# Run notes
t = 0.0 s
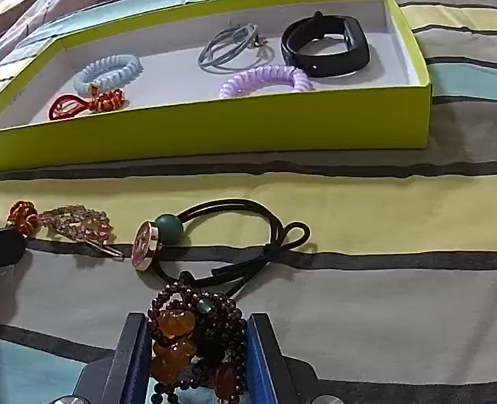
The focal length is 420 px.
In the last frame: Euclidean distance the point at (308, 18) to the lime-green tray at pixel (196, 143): 135 mm.
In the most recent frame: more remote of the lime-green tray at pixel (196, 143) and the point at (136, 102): The point at (136, 102).
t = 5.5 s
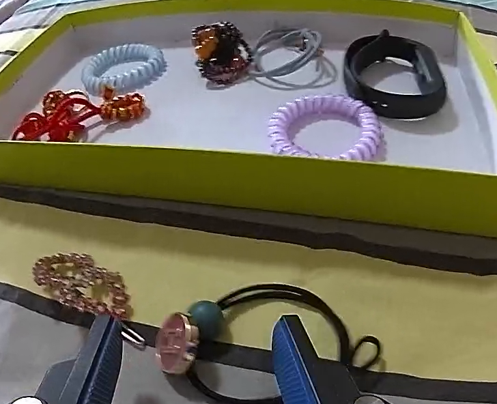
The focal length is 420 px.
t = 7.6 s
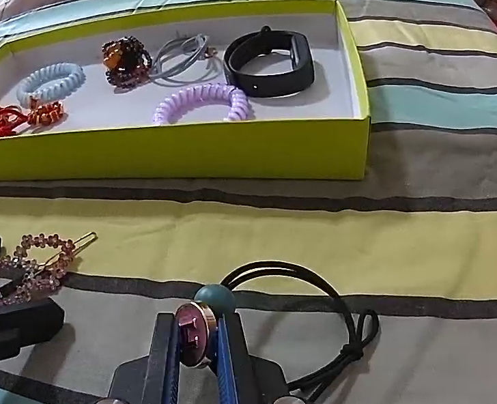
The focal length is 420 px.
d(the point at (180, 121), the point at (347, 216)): 109 mm.
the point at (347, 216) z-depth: 177 mm.
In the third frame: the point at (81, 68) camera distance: 288 mm.
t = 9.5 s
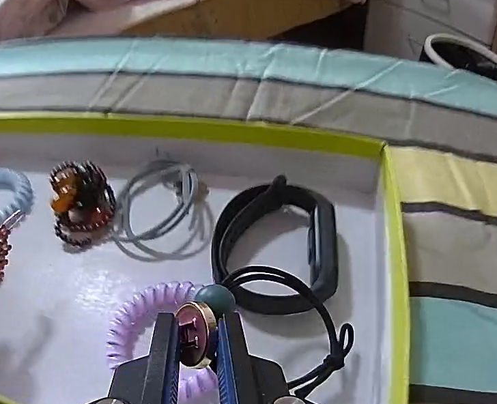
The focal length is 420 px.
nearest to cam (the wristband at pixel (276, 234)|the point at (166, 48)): The wristband at pixel (276, 234).
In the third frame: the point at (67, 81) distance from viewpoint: 272 mm.
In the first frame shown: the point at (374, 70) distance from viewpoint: 241 mm.
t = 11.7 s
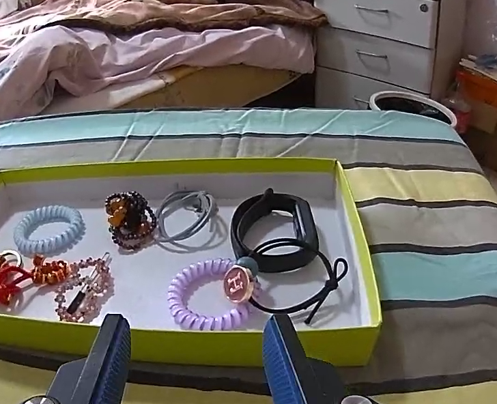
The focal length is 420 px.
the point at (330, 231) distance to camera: 285 mm.
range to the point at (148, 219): 286 mm.
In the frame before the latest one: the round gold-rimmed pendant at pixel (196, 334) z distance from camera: 118 mm.
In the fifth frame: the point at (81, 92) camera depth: 824 mm.
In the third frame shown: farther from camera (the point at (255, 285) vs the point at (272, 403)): The point at (255, 285).
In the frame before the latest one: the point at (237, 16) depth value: 878 mm.
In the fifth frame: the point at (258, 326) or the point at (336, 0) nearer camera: The point at (258, 326).
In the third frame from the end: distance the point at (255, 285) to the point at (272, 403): 80 mm.
